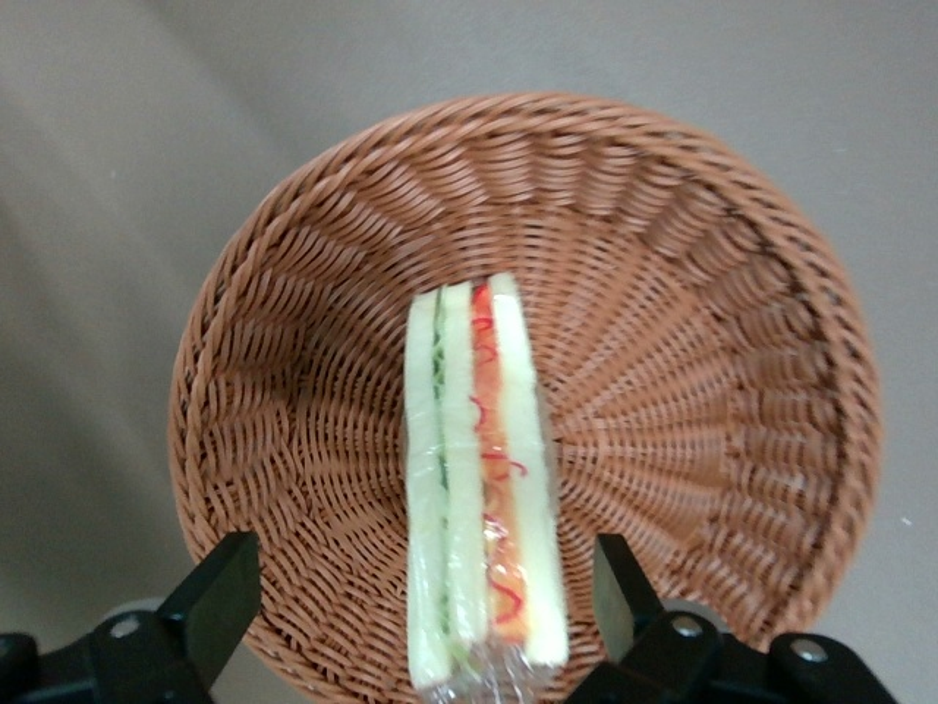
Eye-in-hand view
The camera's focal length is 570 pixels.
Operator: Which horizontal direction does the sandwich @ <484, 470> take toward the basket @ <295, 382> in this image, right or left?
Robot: left
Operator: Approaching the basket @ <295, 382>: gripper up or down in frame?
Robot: up
